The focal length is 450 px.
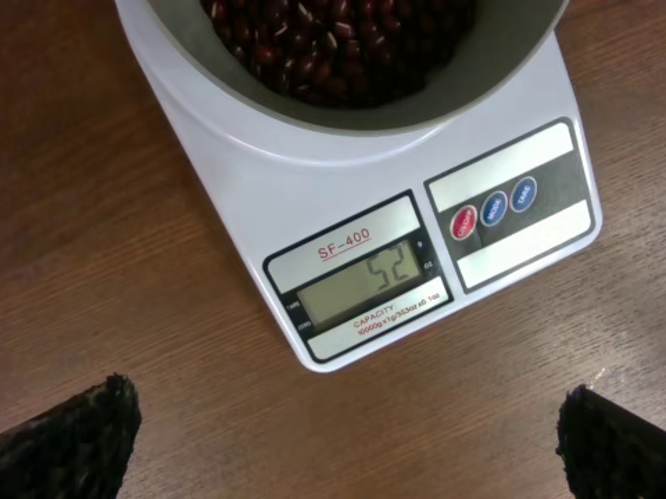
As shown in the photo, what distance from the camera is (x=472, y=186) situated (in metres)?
0.187

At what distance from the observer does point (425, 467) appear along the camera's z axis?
0.767 ft

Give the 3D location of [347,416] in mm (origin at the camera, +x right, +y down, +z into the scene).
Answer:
(8, 83, 225)

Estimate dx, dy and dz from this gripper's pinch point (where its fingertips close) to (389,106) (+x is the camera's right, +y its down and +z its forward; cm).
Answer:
(1.4, -8.1, 5.1)

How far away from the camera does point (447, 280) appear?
198mm

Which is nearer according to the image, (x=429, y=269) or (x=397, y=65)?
(x=397, y=65)

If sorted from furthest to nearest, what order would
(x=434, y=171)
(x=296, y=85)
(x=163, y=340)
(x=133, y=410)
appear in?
(x=163, y=340) → (x=434, y=171) → (x=296, y=85) → (x=133, y=410)

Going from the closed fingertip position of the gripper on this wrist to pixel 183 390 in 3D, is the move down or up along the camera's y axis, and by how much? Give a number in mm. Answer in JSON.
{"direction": "down", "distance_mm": 32}

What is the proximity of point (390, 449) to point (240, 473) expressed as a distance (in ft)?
0.249

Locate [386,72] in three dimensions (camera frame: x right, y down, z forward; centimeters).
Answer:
(1.8, -6.0, 15.1)

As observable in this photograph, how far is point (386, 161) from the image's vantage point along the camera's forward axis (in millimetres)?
180

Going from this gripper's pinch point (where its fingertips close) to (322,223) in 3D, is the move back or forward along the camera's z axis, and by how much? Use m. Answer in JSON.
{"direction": "forward", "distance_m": 0.088}

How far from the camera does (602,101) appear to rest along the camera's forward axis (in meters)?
0.205

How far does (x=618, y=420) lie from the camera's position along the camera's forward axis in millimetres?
75

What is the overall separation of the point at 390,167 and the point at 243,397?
0.129m

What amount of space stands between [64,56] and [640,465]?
0.226m

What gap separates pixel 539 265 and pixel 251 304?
0.437ft

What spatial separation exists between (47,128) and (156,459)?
15.8 centimetres

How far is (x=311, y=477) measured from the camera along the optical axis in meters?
0.229

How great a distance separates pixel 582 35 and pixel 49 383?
0.952ft

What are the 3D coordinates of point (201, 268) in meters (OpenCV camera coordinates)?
(-0.058, 0.008, 0.206)

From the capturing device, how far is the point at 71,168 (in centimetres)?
19.4

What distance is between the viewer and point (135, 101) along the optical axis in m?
0.191

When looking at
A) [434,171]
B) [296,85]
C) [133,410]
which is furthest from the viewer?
[434,171]

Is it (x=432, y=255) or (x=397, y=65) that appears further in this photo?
(x=432, y=255)

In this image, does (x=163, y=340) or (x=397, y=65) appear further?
(x=163, y=340)

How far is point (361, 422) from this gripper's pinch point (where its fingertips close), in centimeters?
14.1
